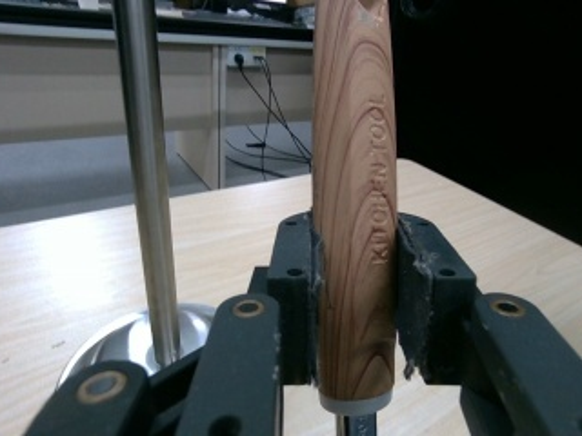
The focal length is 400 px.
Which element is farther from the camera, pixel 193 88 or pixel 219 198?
pixel 193 88

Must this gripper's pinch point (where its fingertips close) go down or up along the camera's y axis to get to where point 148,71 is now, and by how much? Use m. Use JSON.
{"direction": "up", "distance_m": 0.077}

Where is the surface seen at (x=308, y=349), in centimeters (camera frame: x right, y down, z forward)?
(0.4, 2.7, 8.1)

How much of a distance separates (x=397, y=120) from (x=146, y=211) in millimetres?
1437

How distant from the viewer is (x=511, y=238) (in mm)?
557

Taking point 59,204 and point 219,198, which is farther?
point 59,204

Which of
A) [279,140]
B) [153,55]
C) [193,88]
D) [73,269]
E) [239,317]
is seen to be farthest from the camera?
[279,140]

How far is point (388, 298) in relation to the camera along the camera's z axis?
0.094 m

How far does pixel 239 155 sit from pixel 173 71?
82.9cm

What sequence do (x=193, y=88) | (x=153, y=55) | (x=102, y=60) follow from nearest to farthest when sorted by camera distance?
(x=153, y=55), (x=102, y=60), (x=193, y=88)

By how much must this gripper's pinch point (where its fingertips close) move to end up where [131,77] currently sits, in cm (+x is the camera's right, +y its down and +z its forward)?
(-9.3, -7.4, 7.9)

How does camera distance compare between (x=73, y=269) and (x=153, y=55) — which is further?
(x=73, y=269)

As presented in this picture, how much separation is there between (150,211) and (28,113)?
1.514 m

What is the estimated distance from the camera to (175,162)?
218.3cm

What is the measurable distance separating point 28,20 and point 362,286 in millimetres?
1127

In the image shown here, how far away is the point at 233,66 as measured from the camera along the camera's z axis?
1.679 m

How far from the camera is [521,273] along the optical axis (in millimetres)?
479

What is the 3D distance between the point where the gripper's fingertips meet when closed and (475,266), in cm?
43.1

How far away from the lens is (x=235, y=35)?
1.253 meters

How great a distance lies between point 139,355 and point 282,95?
68.21 inches

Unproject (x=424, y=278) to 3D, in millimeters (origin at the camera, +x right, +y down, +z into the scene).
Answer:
(27, 12, 76)

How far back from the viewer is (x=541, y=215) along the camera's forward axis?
1.158m

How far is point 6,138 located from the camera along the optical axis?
1447 mm

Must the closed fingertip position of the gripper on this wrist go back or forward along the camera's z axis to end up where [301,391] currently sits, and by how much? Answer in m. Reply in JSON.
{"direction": "forward", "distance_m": 0.193}

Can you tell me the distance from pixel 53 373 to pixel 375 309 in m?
0.301

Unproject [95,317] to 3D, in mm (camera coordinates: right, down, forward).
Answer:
(-169, 86, 356)

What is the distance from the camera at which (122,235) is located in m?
0.468
